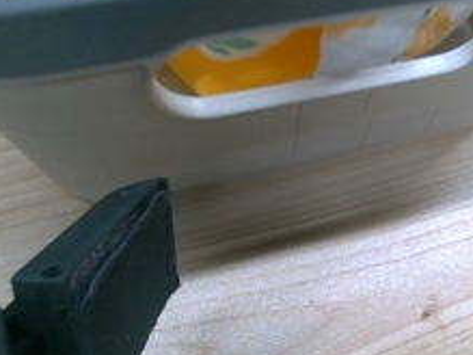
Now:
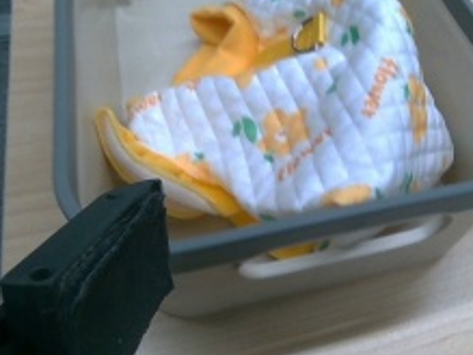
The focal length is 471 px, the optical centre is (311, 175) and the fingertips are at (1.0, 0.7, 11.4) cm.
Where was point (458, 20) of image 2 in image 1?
out of view
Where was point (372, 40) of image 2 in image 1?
out of view
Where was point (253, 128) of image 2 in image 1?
out of view
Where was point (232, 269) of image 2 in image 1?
[138, 86]
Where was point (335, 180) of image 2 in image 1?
out of view
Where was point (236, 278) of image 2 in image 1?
[150, 108]
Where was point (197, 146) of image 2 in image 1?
out of view
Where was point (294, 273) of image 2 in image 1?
[255, 114]
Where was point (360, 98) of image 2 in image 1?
out of view
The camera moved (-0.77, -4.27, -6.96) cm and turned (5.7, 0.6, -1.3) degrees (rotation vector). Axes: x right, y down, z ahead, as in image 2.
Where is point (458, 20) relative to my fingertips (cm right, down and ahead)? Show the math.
Same point in image 1: out of view, so can't triangulate
Estimated depth ≈ 24.1 cm
Right of the camera = (x - centre x) * depth / focal length = (458 - 311) * 24.1 / 471 = 7.5 cm
Down from the camera = (y - centre y) * depth / focal length = (20 - 175) * 24.1 / 471 = -7.9 cm
Offset = (right, down, depth) - fingertips = (7.5, -7.9, 24.1) - (1.0, 0.7, 11.4) = (6.5, -8.6, 12.7) cm
If I closed now, would that point be between the fingertips? no
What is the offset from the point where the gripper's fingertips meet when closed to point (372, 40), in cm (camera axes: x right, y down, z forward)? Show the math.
Same point in image 1: out of view, so can't triangulate
Estimated depth ≈ 20.9 cm
Right of the camera = (x - centre x) * depth / focal length = (372 - 311) * 20.9 / 471 = 2.7 cm
Down from the camera = (y - centre y) * depth / focal length = (40 - 175) * 20.9 / 471 = -6.0 cm
Offset = (right, down, depth) - fingertips = (2.7, -6.0, 20.9) - (1.0, 0.7, 11.4) = (1.7, -6.7, 9.5) cm
If I closed now, would that point be between the fingertips? no
